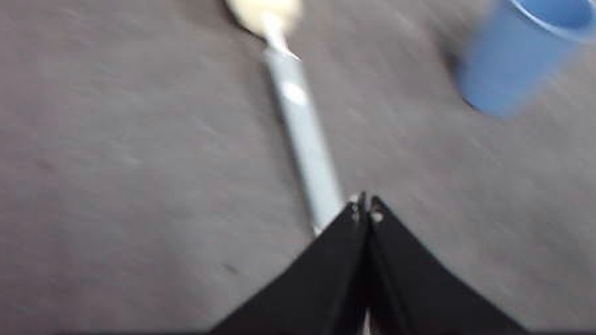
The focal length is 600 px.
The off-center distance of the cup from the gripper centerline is 12cm to the right.
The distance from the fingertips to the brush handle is 28cm.
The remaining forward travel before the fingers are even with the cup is 33cm.
